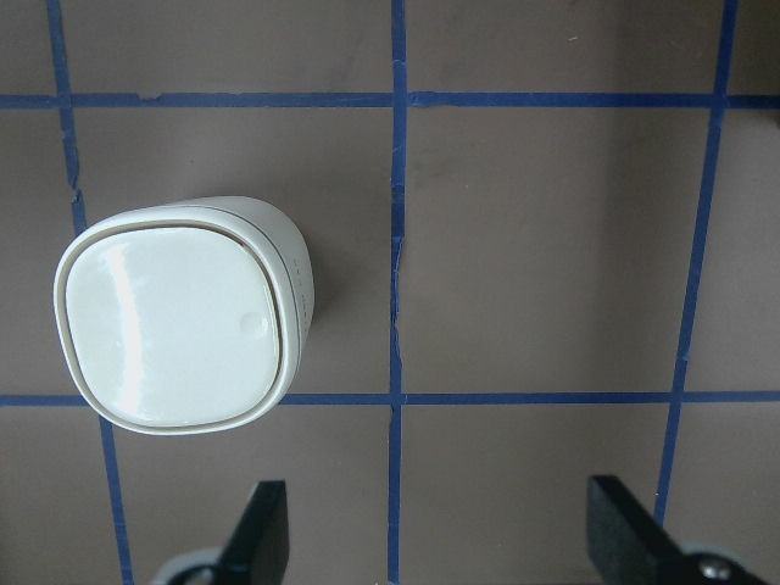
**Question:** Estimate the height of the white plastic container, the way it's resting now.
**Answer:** Its top is 13.8 cm up.

